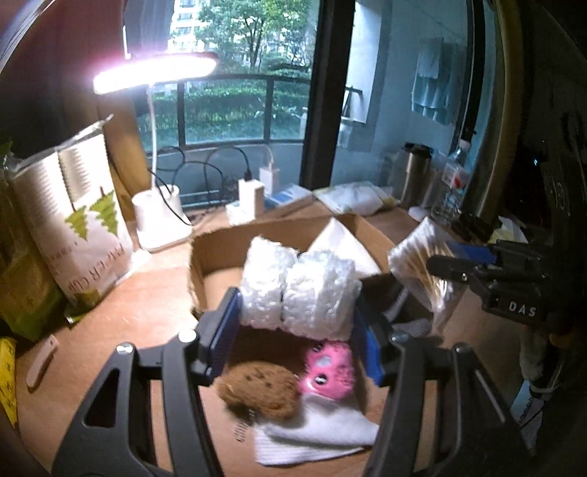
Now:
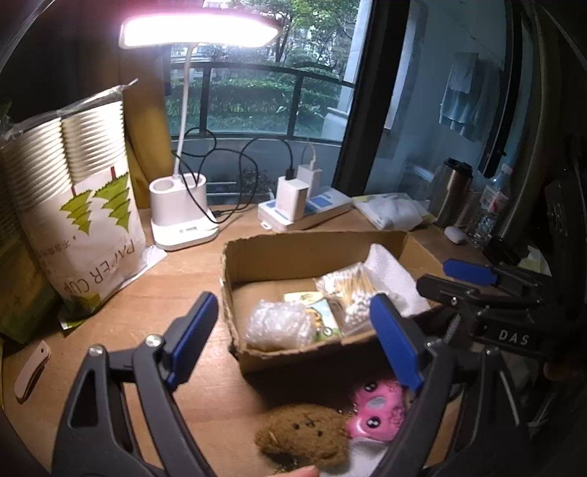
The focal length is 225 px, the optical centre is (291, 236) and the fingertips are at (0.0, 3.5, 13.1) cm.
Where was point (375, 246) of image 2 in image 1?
[328, 229]
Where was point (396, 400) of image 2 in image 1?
[341, 359]
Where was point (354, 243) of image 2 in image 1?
[306, 228]
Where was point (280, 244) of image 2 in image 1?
[239, 235]
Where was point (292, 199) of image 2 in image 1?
[252, 198]
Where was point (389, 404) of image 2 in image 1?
[334, 362]
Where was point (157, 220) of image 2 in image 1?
[141, 227]
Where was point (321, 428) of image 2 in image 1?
[269, 380]
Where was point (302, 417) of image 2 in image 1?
[254, 371]
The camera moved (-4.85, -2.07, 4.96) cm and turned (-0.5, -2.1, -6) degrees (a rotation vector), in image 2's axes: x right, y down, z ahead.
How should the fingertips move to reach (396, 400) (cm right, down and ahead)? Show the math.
Same point in image 1: (341, 359)
Lens distortion: too large to triangulate
Depth ≈ 14.2 cm
Right of the camera ≈ 9.2 cm
Down from the camera ≈ 14.5 cm
From the fingertips = (right, down, depth) - fingertips = (9.2, 14.5, 14.2) - (0.0, 3.5, 13.1) = (9.2, 11.0, 1.1) cm
Between the fingers? no
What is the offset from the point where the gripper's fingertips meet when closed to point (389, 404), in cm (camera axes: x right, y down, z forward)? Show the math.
Same point in image 1: (334, 362)
Lens distortion: too large to triangulate
Depth ≈ 13.9 cm
Right of the camera ≈ 8.4 cm
Down from the camera ≈ 14.4 cm
From the fingertips = (right, down, depth) - fingertips = (8.4, 14.4, 13.9) - (0.0, 3.5, 13.1) = (8.4, 10.9, 0.8) cm
Between the fingers? no
